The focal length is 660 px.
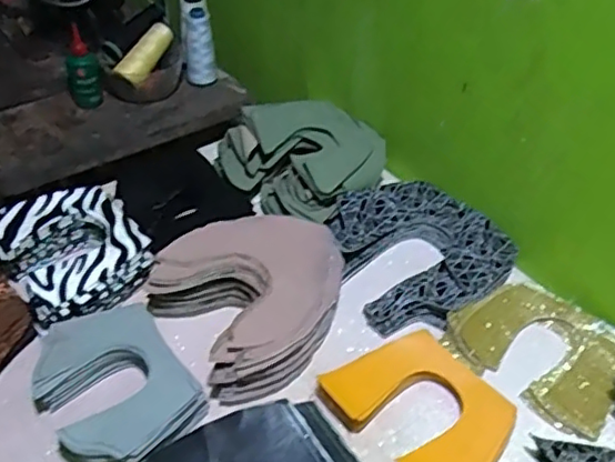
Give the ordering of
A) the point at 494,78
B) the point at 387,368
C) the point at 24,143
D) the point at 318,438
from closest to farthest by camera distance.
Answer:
the point at 318,438 < the point at 387,368 < the point at 494,78 < the point at 24,143

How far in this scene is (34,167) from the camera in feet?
2.796

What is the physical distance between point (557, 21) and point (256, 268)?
1.190ft

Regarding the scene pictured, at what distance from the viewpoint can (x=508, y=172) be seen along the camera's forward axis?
70.0cm

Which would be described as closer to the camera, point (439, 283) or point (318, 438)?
point (318, 438)

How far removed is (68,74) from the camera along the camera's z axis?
3.108 ft

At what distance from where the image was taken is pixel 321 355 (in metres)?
0.668

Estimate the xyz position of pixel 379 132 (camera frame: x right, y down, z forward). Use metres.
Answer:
(0.092, -0.126, 0.847)

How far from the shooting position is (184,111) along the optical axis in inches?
38.27

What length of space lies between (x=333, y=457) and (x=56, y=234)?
0.383 metres

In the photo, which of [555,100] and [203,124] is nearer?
[555,100]

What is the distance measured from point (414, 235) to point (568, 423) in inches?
10.29

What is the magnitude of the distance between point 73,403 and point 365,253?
33.6cm

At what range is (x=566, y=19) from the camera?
0.579m

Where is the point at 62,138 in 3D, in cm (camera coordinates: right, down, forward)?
(-33.2, -12.6, 89.4)

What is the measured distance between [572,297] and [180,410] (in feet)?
1.357

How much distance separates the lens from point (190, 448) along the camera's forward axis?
554mm

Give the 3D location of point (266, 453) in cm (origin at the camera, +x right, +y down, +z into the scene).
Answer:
(-3.4, 18.4, 54.6)

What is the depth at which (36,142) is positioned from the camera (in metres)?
0.892

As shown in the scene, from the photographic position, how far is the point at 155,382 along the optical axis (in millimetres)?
578

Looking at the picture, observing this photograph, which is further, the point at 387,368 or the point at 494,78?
the point at 494,78

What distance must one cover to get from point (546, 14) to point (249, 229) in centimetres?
35.6

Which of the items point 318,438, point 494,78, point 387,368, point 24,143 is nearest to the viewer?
point 318,438
